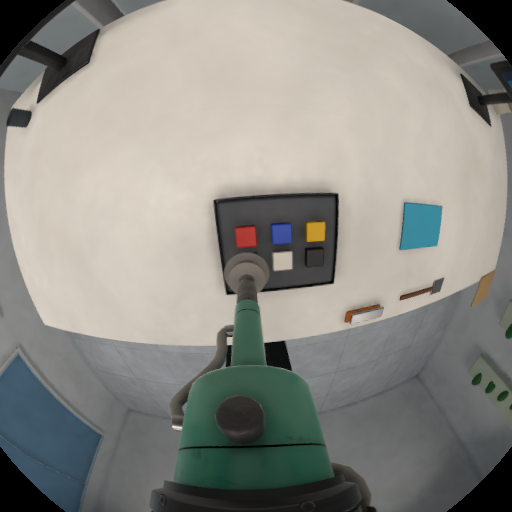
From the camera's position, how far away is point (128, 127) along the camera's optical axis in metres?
0.267

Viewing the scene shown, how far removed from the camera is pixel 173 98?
0.257 metres

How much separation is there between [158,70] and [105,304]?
58.3 centimetres

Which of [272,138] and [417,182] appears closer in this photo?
[272,138]

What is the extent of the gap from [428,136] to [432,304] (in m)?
2.322

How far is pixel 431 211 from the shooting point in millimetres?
350

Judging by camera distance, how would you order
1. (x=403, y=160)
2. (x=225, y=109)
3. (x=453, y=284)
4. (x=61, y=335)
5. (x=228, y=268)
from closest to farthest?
(x=228, y=268)
(x=225, y=109)
(x=403, y=160)
(x=453, y=284)
(x=61, y=335)

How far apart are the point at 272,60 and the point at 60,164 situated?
0.552 meters

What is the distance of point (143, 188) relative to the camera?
1.035 feet

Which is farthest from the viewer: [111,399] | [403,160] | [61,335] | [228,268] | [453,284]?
[111,399]

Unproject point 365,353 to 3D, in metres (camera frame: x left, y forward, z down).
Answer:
(-1.226, 1.718, 1.092)

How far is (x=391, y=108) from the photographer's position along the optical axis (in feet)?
0.884

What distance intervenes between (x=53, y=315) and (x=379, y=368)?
10.242ft

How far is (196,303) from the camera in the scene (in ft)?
1.334

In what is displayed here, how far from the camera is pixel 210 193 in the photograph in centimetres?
33.0

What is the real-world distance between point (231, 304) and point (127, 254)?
0.260 meters

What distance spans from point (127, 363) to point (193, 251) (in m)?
2.229

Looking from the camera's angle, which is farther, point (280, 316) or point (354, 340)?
point (354, 340)

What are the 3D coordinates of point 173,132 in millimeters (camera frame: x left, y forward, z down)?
(154, 284, -230)

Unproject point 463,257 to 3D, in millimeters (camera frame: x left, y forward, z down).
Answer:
(-787, 421, 6)

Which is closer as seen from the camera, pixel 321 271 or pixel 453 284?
pixel 321 271

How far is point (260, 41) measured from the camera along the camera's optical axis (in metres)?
0.216

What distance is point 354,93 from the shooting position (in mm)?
263
